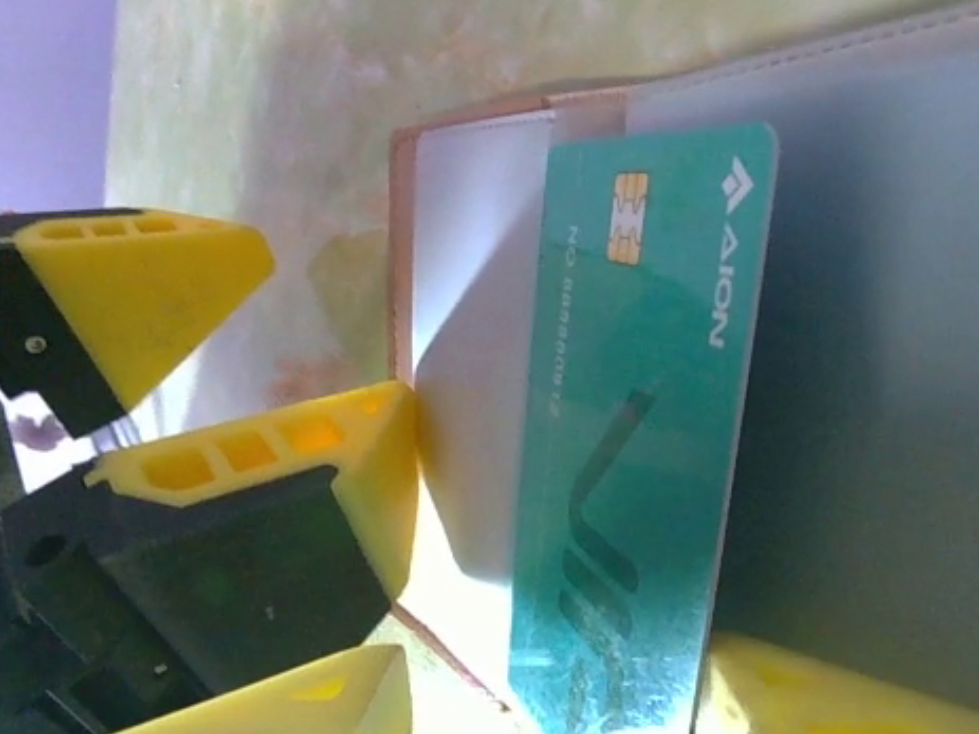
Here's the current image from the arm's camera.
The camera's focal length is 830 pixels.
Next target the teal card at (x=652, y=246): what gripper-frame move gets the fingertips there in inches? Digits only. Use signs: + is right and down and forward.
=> (+0.5, -1.7, +1.0)
